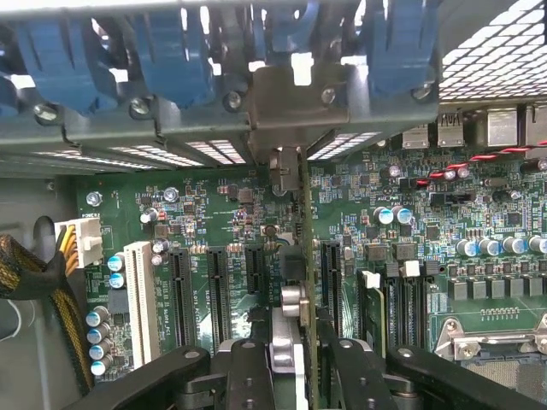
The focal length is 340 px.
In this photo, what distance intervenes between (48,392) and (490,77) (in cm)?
23.2

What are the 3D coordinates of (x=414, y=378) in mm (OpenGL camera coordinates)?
(39, -47, -92)

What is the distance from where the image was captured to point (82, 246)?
0.16m

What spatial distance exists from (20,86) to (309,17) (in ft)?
0.20

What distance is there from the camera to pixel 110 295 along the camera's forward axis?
0.18 meters

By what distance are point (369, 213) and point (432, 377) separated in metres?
0.10

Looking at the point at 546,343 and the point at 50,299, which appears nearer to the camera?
the point at 50,299

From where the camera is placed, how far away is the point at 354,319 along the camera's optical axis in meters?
0.19

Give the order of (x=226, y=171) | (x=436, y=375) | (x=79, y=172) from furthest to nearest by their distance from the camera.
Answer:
(x=226, y=171) → (x=79, y=172) → (x=436, y=375)

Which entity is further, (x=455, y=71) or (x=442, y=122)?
(x=442, y=122)

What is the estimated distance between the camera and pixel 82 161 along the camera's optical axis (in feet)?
0.38

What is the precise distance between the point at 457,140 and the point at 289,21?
13.6cm

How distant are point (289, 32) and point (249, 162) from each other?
103 mm

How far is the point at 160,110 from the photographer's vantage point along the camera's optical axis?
0.07 metres

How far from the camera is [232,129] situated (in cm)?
7.5

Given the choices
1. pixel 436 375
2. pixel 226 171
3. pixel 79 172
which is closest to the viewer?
pixel 436 375

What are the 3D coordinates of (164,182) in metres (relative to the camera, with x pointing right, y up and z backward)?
(-0.058, 0.014, -0.180)

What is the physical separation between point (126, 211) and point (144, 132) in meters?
0.12

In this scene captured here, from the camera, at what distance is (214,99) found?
7.2 cm

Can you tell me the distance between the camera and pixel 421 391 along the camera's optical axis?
0.301 feet

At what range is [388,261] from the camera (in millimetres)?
183

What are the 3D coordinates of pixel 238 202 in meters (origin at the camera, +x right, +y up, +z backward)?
(-0.019, 0.004, -0.181)
